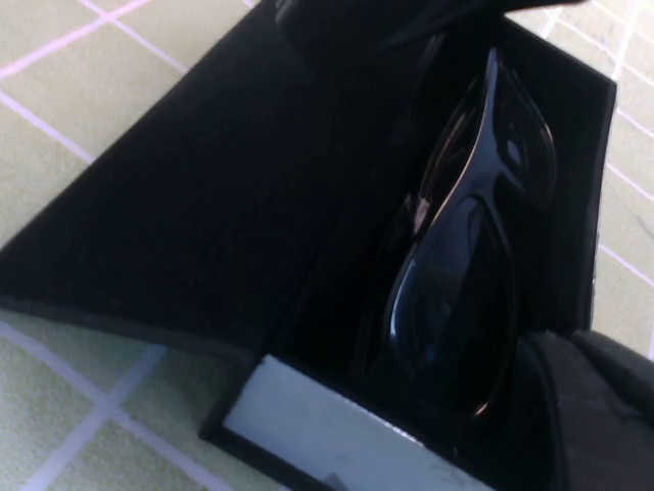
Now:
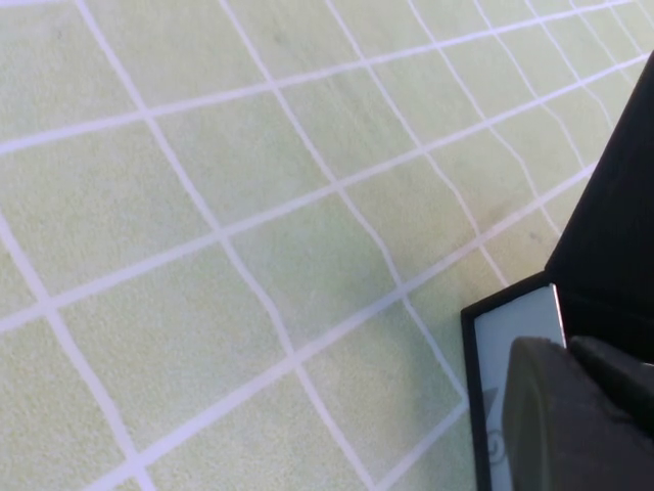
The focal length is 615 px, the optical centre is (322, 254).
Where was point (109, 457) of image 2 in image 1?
out of view
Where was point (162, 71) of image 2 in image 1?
out of view
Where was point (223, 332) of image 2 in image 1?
out of view
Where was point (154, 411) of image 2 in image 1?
out of view
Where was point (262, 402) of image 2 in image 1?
out of view
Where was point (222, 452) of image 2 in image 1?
out of view
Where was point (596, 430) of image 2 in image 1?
on the gripper
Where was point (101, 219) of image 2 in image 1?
out of view
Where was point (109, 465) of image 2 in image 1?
out of view
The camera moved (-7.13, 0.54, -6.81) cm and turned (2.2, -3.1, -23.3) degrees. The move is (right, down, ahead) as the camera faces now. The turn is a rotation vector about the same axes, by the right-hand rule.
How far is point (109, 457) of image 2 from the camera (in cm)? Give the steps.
In image 1: out of view, so can't triangulate
Depth ≈ 13.1 cm
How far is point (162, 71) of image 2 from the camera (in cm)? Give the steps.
In image 1: out of view, so can't triangulate
Depth ≈ 18.1 cm
